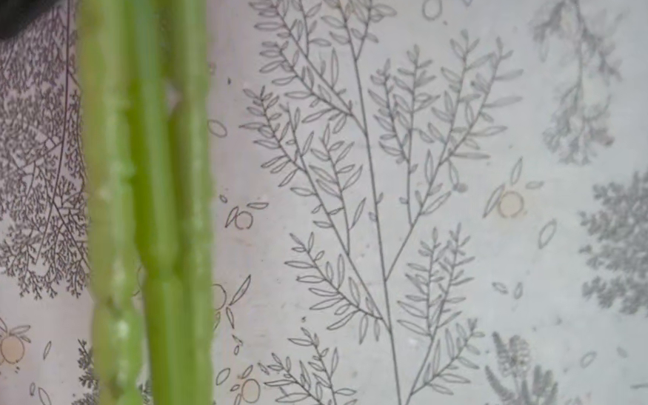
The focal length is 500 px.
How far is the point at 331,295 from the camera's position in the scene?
0.581 ft

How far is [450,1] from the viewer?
186mm

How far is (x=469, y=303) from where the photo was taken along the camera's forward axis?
0.183 meters

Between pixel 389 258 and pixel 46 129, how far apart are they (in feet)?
0.410

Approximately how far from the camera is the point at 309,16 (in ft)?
0.592

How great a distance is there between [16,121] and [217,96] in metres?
0.071

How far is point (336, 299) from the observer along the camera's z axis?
0.177 meters

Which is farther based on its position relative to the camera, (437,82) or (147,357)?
(437,82)

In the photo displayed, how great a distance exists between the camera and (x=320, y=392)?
0.571ft

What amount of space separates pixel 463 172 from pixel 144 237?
0.445 feet

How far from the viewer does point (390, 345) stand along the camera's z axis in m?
0.179

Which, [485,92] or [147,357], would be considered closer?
[147,357]

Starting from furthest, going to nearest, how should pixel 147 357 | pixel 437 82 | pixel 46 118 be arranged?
pixel 437 82 > pixel 46 118 > pixel 147 357

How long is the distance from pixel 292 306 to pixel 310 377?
2.4 cm

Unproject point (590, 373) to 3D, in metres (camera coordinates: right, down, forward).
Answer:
(0.082, 0.054, 0.187)

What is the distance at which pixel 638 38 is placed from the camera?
0.194 metres

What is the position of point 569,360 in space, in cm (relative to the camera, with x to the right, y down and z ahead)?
(7.6, 5.0, 18.7)

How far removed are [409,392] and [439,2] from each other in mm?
117

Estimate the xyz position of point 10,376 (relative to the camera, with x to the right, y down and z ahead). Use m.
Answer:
(-0.113, 0.058, 0.154)

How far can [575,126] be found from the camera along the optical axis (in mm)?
190

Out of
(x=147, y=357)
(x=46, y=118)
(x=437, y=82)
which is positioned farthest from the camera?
(x=437, y=82)

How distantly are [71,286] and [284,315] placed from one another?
0.077 metres
